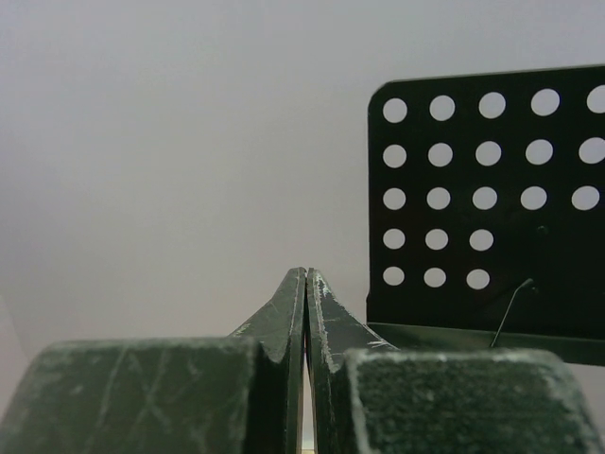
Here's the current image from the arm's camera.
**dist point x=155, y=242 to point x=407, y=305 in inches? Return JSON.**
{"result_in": 18.7}

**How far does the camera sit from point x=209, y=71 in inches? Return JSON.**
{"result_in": 21.9}

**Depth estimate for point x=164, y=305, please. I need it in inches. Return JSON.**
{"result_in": 28.4}

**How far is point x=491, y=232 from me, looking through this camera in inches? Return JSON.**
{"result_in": 14.4}

